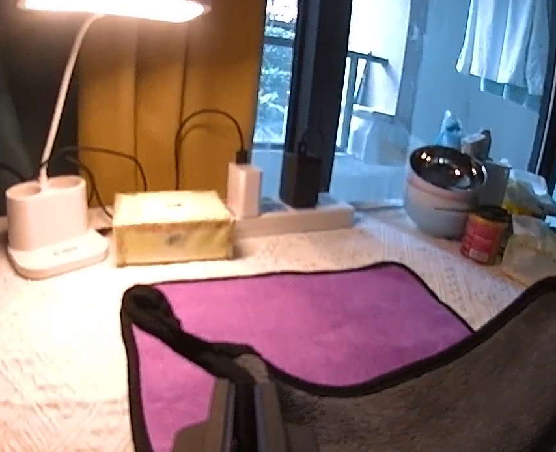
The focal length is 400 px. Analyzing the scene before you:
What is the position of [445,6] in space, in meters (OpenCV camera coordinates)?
(1.010, -1.349, 1.974)

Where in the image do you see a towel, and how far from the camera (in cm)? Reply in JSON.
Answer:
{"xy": [296, 323], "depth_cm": 32.4}

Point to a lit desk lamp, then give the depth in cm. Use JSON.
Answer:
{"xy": [55, 226], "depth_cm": 37.8}

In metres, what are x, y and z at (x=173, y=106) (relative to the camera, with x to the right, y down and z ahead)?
(-0.127, -0.154, 0.477)

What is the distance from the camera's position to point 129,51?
16.35 inches

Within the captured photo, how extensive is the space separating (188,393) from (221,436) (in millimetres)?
169

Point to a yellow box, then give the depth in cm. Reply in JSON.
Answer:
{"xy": [172, 226], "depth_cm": 38.5}

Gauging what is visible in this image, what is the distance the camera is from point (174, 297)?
13.22 inches

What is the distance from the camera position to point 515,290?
44.0cm

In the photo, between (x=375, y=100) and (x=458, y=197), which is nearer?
(x=458, y=197)

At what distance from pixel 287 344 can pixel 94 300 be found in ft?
0.568

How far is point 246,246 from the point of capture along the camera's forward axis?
0.460 m

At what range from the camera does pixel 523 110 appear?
5.757 ft

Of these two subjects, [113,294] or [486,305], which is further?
[486,305]

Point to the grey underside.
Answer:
(439, 395)

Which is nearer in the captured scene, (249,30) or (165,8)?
(165,8)

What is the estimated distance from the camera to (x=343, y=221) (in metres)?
0.554

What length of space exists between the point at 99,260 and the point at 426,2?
2482 millimetres

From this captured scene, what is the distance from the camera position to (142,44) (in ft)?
1.397

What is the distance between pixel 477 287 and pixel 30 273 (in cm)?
49.6

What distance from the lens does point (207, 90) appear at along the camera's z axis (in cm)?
48.4
